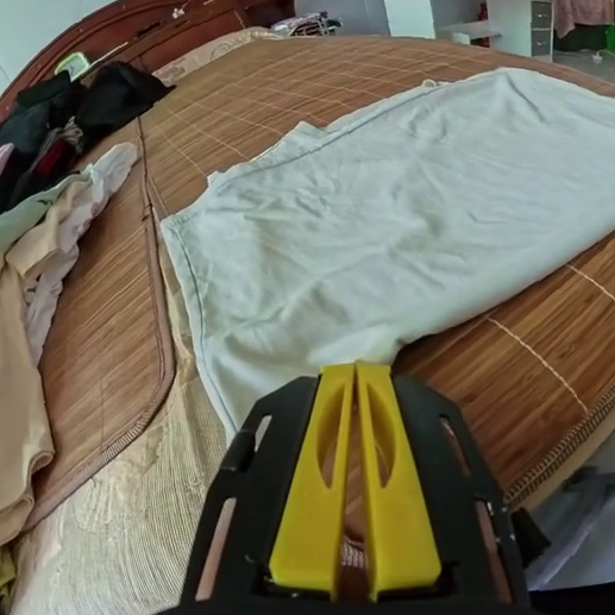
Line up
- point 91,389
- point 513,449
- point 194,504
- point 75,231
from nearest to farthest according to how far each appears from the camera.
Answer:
1. point 513,449
2. point 194,504
3. point 91,389
4. point 75,231

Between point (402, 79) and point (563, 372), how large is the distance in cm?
58.3

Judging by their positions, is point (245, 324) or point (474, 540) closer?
point (474, 540)

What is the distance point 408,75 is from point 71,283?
2.120 feet

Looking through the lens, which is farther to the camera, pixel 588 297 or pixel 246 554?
pixel 588 297

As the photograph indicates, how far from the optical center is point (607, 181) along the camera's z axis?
20.5 cm

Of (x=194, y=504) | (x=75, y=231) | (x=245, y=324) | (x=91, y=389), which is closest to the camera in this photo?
(x=194, y=504)

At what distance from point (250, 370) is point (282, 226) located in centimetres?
15.4

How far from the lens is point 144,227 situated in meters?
0.436

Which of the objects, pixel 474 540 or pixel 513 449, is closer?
pixel 474 540

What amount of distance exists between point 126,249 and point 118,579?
1.292ft

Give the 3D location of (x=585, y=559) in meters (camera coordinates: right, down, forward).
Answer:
(0.447, 0.386, 0.309)

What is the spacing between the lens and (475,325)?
0.536 ft

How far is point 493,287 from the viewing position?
0.173m

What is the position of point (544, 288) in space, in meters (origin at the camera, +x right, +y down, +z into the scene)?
(0.132, -0.016, 0.161)

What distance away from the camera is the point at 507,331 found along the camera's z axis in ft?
0.505

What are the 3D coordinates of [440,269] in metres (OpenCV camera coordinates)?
(0.083, -0.026, 0.203)

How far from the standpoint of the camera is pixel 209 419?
0.192 m

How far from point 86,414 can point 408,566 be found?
311 mm

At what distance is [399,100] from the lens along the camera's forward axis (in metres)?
0.423

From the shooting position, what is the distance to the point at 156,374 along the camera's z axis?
9.84 inches

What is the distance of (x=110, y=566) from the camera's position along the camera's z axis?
135mm

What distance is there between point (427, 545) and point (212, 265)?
0.920ft
